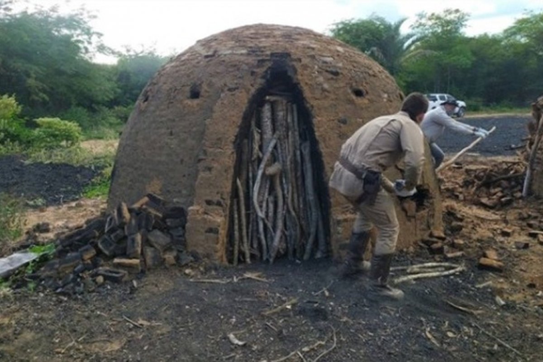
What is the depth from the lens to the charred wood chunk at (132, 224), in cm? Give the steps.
Opposite edges: (132, 214), (133, 234)
Real span across the view ≈ 20.8 cm
Apparent span = √((133 - 132)² + (234 - 214)²) = 20 px
Focal length ≈ 560 px
Depth = focal length · real span / apparent span = 560 · 20.8 / 20 = 582.4 cm
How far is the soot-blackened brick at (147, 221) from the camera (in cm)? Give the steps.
Opposite edges: (147, 211), (147, 231)
Real span across the view ≈ 20.1 cm
Apparent span = 231 - 211 = 20 px
Depth = focal length · real span / apparent span = 560 · 20.1 / 20 = 562.8 cm
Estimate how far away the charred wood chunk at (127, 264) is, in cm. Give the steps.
Opposite edges: (112, 261), (141, 266)
Real span across the view ≈ 29.0 cm
Apparent span = √((141 - 112)² + (266 - 261)²) = 29 px
Depth = focal length · real span / apparent span = 560 · 29.0 / 29 = 560.0 cm
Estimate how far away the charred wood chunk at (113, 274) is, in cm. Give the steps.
Opposite edges: (95, 271), (127, 277)
Real span across the view ≈ 31.8 cm
Apparent span = √((127 - 95)² + (277 - 271)²) = 33 px
Depth = focal length · real span / apparent span = 560 · 31.8 / 33 = 539.6 cm
